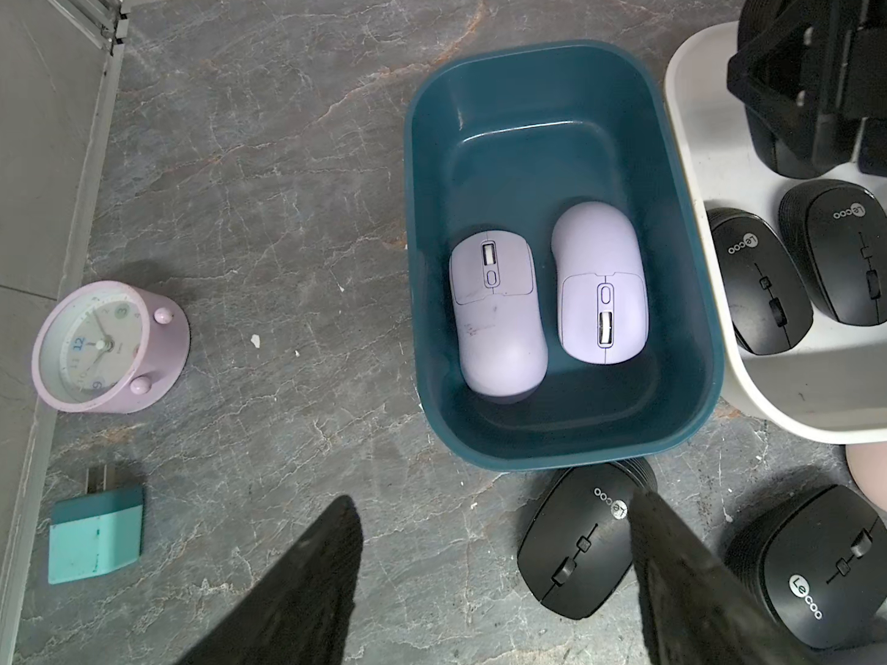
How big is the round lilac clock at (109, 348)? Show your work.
True size: about 8.4 cm
Edges: (109, 412), (111, 281)
Size in pixels = sqrt((111 - 109)^2 + (412 - 281)^2) = 131 px
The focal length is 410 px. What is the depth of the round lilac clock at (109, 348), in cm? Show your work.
Depth = focal length * true size / size in pixels = 410 * 8.4 / 131 = 26.3 cm
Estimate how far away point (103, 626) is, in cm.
26.4
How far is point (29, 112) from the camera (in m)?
0.369
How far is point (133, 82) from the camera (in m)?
0.378
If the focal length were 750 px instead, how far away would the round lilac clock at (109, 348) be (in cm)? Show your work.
Depth = focal length * true size / size in pixels = 750 * 8.4 / 131 = 48.1 cm
